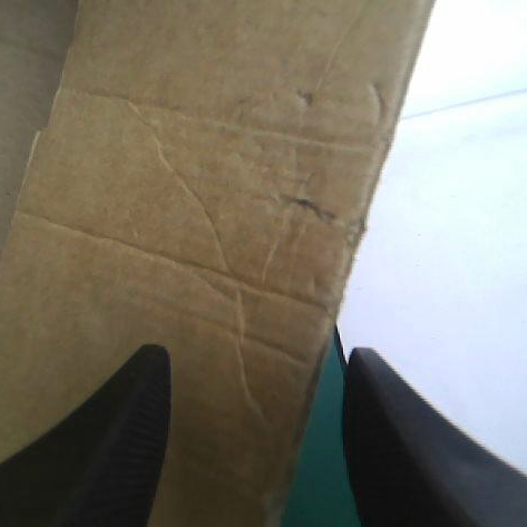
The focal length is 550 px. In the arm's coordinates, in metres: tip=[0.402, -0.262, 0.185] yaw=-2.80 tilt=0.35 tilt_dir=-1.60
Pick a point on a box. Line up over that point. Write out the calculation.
Box: at (198, 223)
Spot straight below the gripper: (257, 386)
Offset right in the picture ≈ -0.014 m
Offset up in the picture ≈ 0.037 m
Picture right, in the arm's axes = (cos(yaw), sin(yaw)) = (cos(-2.80), sin(-2.80)) = (-0.942, -0.335)
Picture up, in the arm's axes = (-sin(yaw), cos(yaw)) = (0.335, -0.942)
Move = offset right · picture right + offset up · picture up = -0.014 · (-0.942, -0.335) + 0.037 · (0.335, -0.942) = (0.026, -0.030) m
Goal = tip + move = (0.402, -0.262) + (0.026, -0.030) = (0.428, -0.292) m
Distance to move = √(0.026² + (-0.030)²) = 0.040 m
Lined up to begin with (within 0.02 m)? 0.040 ≥ 0.02, so no
